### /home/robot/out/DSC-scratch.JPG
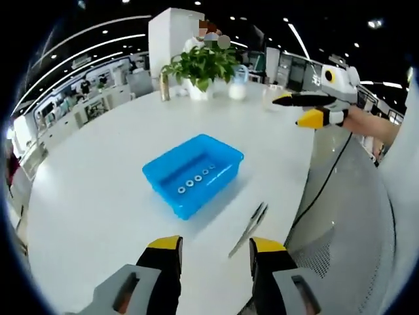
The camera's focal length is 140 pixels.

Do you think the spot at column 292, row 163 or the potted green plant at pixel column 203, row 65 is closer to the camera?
spot at column 292, row 163

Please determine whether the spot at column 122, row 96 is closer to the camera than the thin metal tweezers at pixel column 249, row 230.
no

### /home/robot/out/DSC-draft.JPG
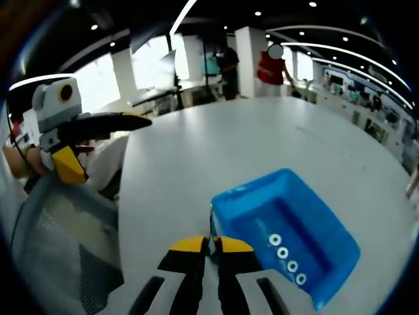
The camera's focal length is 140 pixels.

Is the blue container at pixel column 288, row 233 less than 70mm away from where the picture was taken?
no

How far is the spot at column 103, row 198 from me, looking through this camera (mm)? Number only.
197

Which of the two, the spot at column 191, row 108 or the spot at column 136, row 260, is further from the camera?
spot at column 191, row 108

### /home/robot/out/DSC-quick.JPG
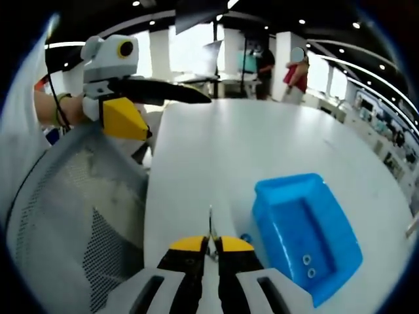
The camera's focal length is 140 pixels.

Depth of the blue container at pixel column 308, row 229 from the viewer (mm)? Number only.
158

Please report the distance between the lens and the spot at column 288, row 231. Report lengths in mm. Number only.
162

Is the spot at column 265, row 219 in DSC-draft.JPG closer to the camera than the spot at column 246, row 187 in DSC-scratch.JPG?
yes

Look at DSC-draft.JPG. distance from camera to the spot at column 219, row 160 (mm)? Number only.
298

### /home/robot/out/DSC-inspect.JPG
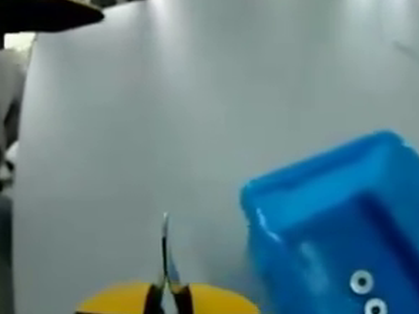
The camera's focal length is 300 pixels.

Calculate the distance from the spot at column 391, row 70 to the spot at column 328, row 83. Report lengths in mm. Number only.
118

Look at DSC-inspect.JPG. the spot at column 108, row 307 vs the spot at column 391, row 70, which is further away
spot at column 391, row 70

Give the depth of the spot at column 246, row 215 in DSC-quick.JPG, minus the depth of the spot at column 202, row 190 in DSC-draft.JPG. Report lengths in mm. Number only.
-47

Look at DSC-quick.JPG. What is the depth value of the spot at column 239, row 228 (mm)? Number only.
175

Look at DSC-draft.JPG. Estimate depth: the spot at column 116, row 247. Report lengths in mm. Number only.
165

